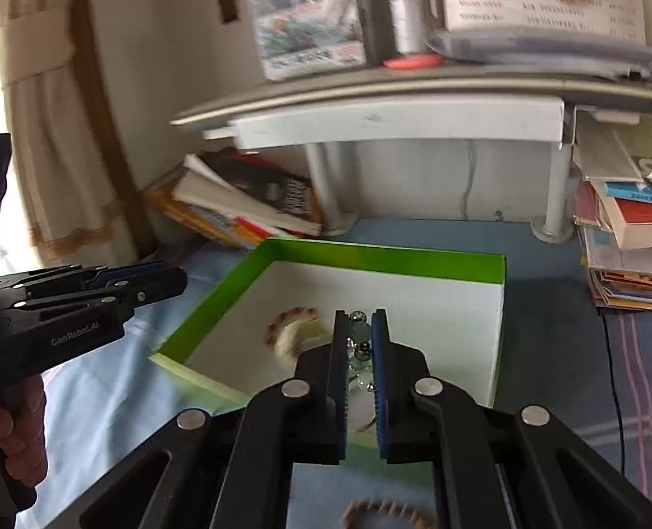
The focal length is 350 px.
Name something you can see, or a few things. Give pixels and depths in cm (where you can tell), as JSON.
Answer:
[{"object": "white floor", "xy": [423, 295], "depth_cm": 34.3}, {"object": "clear glass-bead bracelet", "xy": [359, 357]}, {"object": "black cable", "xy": [611, 374]}, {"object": "reddish bead bracelet", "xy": [292, 318]}]

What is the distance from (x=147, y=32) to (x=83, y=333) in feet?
2.021

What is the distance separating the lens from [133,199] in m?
0.517

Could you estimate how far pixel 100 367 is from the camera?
37.7 cm

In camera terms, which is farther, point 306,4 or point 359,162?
point 359,162

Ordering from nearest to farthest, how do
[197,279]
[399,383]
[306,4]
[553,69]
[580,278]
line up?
[399,383] → [553,69] → [306,4] → [580,278] → [197,279]

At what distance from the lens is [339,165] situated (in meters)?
0.552

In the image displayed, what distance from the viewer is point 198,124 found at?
29.4cm

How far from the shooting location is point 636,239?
201 mm

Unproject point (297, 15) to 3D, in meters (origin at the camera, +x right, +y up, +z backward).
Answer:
(-0.039, 0.267, -0.304)

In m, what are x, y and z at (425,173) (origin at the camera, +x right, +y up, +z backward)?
(0.155, 0.142, -0.514)

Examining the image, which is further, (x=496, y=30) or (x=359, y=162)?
(x=359, y=162)

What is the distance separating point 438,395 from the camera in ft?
0.240

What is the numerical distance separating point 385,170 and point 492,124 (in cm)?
36.0

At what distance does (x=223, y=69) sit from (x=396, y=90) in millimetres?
468

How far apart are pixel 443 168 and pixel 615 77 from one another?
35.4 centimetres

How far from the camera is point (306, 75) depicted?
13.51 inches

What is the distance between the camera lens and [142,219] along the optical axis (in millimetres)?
541
